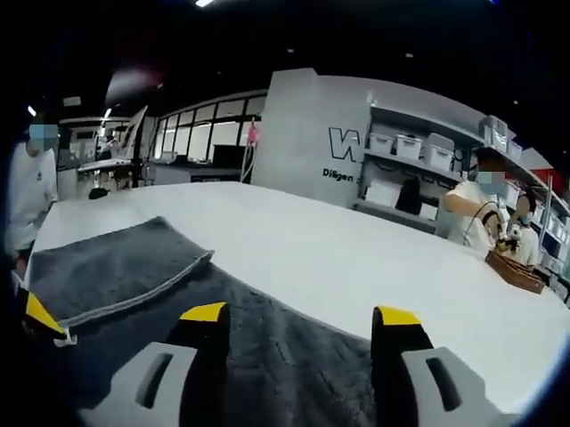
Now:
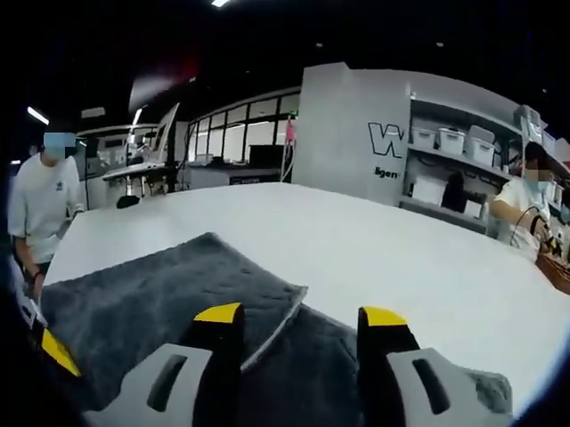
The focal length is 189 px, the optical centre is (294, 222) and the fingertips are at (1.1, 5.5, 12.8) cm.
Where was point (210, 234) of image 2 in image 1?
[161, 218]
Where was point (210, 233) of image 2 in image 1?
[160, 217]
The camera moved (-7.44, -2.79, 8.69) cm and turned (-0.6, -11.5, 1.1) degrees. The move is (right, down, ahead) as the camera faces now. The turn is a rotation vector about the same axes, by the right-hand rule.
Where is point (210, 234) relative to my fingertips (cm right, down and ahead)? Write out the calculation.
In image 1: (161, 218)
Lens distortion: too large to triangulate
Depth ≈ 29.3 cm
Right of the camera ≈ -14.0 cm
Down from the camera ≈ 2.0 cm
Offset = (right, down, depth) − fingertips = (-14.0, 2.0, 29.3) − (1.1, 5.5, 12.8) = (-15.1, -3.5, 16.5) cm
Is that point where the fingertips would close? no
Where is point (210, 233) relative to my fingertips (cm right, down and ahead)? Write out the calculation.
In image 1: (160, 217)
Lens distortion: too large to triangulate
Depth ≈ 29.5 cm
Right of the camera ≈ -14.1 cm
Down from the camera ≈ 1.9 cm
Offset = (right, down, depth) − fingertips = (-14.1, 1.9, 29.5) − (1.1, 5.5, 12.8) = (-15.2, -3.6, 16.7) cm
Is that point where the fingertips would close? no
